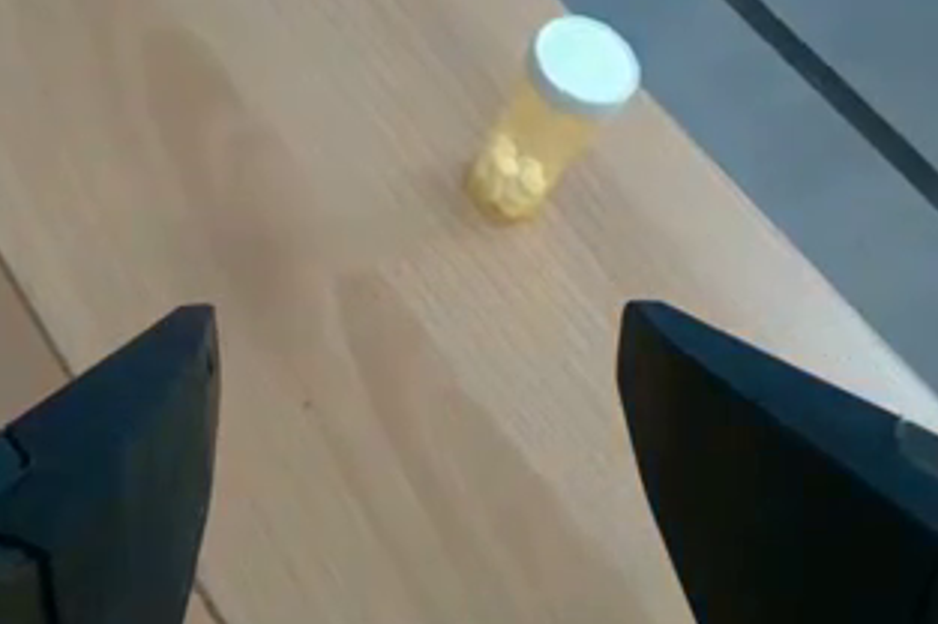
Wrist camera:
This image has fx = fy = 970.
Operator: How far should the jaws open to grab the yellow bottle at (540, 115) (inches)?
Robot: 0.9 in
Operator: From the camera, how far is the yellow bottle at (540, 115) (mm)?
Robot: 240 mm
